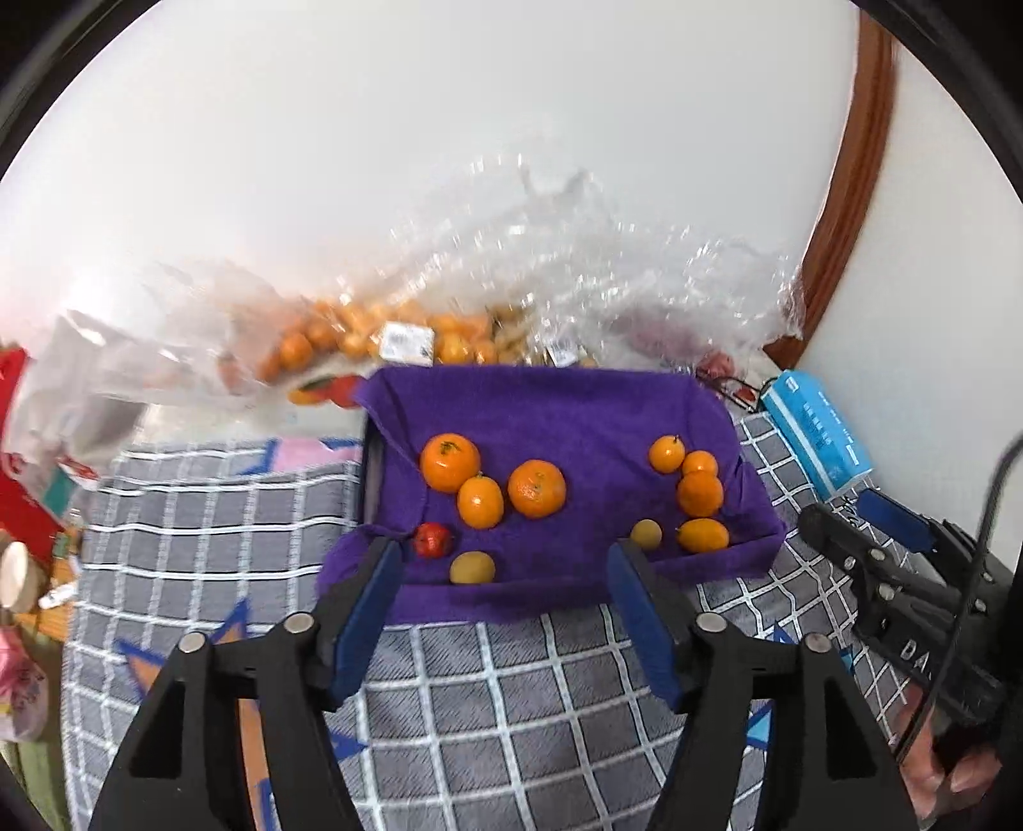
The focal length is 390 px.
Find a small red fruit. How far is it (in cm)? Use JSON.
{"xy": [431, 541], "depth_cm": 24.2}
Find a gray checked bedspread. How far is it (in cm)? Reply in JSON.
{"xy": [534, 725], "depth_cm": 18.9}
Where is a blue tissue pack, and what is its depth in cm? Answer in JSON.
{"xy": [815, 431], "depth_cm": 33.9}
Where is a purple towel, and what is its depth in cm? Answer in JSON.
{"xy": [594, 422], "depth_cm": 36.1}
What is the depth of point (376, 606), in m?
0.089
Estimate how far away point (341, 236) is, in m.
0.365
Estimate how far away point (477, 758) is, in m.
0.170
